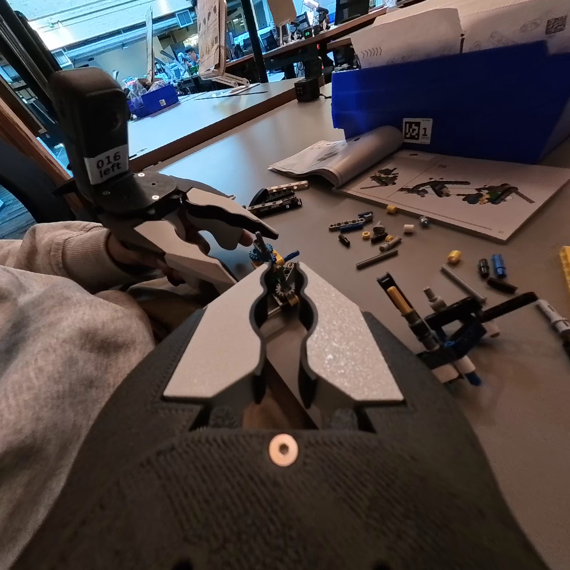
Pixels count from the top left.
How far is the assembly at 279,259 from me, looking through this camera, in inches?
7.9
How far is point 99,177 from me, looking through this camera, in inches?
8.3
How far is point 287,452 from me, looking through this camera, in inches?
2.1
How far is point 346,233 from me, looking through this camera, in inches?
10.1
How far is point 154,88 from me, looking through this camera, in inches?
63.5
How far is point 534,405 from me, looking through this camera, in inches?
4.8
